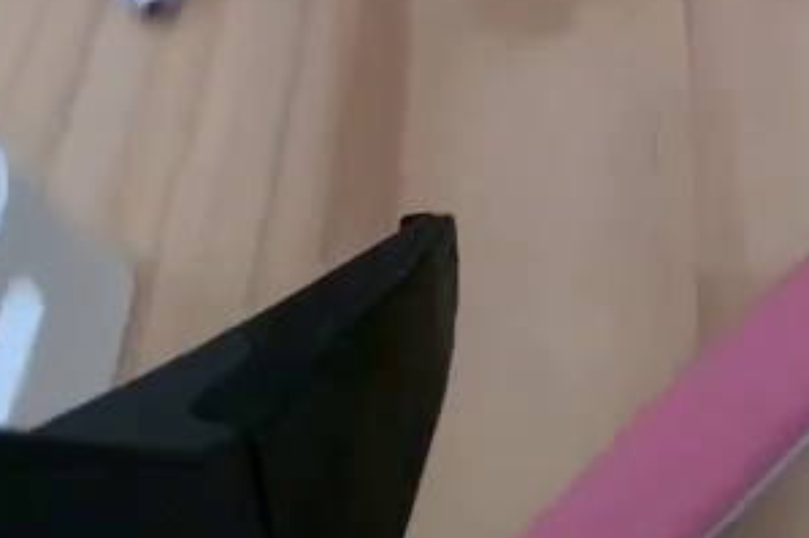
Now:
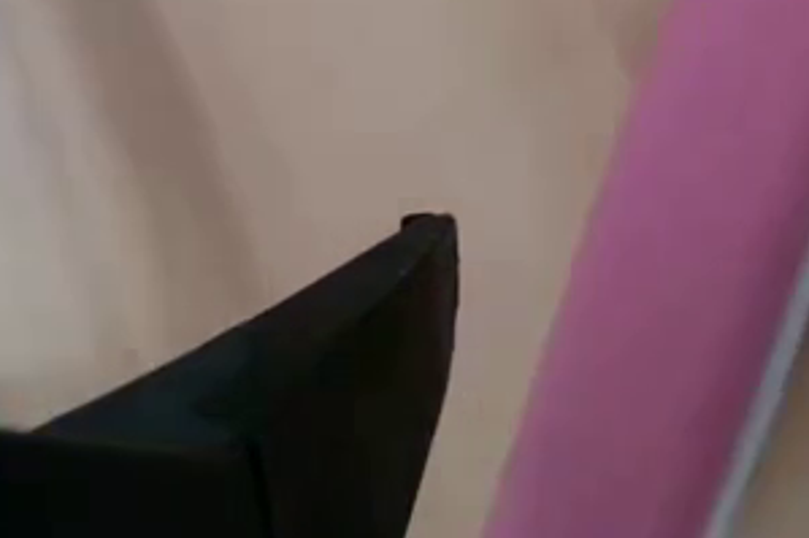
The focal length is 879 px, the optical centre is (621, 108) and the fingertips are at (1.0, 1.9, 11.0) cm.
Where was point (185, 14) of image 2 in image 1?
[425, 108]
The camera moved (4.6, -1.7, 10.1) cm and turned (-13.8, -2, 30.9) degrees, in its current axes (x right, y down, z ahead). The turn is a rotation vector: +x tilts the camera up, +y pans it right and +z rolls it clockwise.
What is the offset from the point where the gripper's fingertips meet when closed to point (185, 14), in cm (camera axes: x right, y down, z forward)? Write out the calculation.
Same point in image 1: (425, 108)
Lens distortion: small
Corrected for the turn = (425, 108) rotated by (13.8, 2, -30.9) degrees = (425, -2)
Parallax in x = 425 - 185 = 240 px
Pixels from centre = 425 - 621 = -196 px
Depth = (focal length * move right - pixels from centre * move ahead) / parallax = (879 * 4.6 - (-196) * 10.1) / 240 = (4043.4 - (-1979.6)) / 240 = 6023 / 240 = 25.1 cm
Right of the camera: about -12.6 cm
Down from the camera: about -2.7 cm
Offset = (right, down, depth) - fingertips = (-12.6, -2.7, 25.1) - (1.0, 1.9, 11.0) = (-13.6, -4.6, 14.1) cm
Between the fingers? no
